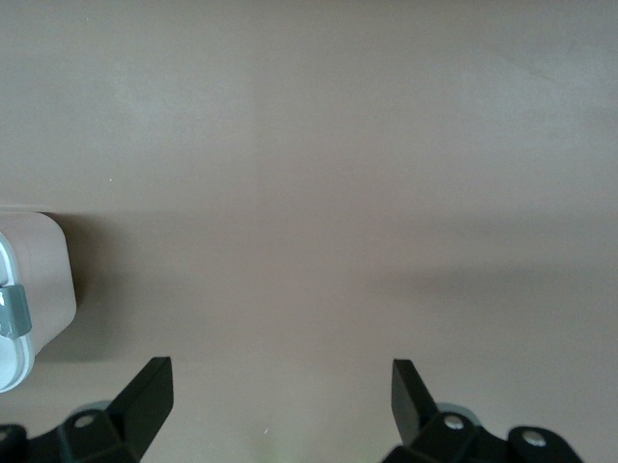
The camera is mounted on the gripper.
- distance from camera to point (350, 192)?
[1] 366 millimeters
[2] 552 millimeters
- 2
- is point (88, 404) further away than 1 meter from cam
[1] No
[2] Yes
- 1
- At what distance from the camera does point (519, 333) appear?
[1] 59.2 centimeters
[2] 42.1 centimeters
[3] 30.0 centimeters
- 1
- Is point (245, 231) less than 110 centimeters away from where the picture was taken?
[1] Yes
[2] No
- 1
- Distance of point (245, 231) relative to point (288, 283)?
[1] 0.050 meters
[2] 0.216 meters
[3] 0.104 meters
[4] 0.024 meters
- 3
